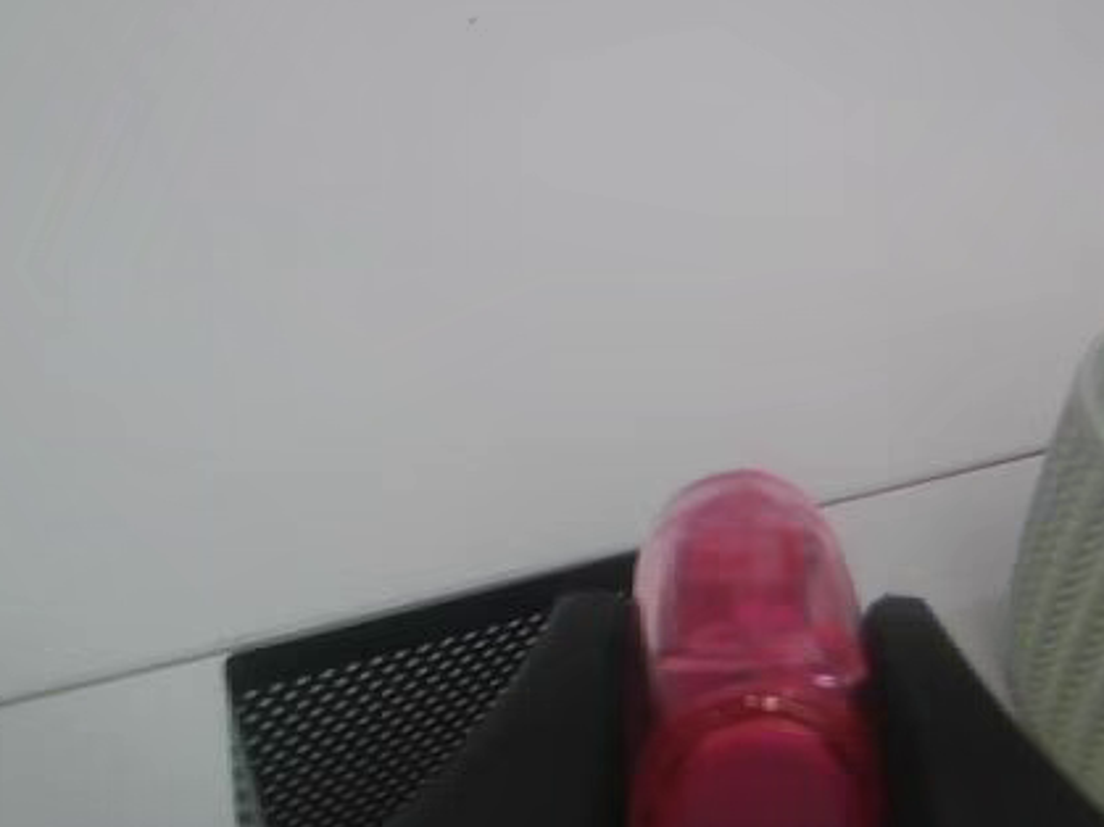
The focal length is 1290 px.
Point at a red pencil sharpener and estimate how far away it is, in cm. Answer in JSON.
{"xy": [757, 765], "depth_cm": 9.4}
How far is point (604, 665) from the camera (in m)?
0.103
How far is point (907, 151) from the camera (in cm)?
50.5
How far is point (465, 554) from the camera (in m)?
0.317
